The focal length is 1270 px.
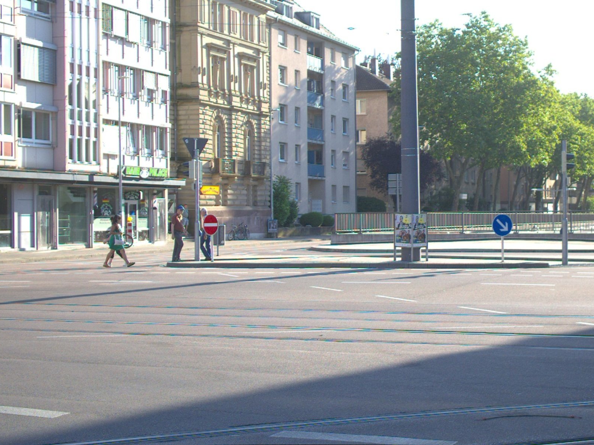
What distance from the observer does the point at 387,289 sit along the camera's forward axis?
80.1 feet

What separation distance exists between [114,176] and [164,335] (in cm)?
4780

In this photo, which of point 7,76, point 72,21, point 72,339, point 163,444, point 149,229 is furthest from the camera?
point 149,229

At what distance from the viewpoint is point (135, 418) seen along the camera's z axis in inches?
370

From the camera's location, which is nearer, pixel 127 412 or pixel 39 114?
pixel 127 412

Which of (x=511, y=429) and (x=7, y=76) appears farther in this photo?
(x=7, y=76)

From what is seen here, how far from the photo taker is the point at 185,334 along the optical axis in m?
16.2

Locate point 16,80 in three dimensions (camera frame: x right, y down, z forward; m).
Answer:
(-12.49, -6.29, 56.77)

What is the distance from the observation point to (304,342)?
49.5ft

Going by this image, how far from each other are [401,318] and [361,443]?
10.3 meters

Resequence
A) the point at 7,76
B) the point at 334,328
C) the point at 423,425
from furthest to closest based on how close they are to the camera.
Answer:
the point at 7,76, the point at 334,328, the point at 423,425

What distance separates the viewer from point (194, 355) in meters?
13.4

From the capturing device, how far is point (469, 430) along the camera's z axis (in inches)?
350

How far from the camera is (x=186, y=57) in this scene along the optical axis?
77531 millimetres

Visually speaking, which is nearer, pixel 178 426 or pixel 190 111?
pixel 178 426

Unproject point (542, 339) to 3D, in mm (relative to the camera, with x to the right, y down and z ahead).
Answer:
(2959, 1407, 15297)

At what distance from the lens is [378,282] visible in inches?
1056

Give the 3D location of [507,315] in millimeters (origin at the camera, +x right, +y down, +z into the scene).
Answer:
(3158, 1387, 19065)

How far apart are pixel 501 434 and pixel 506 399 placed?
173cm

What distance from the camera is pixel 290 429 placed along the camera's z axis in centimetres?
902

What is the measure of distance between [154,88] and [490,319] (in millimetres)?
52646

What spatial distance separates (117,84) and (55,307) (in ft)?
151

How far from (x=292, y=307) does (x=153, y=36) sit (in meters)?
50.4
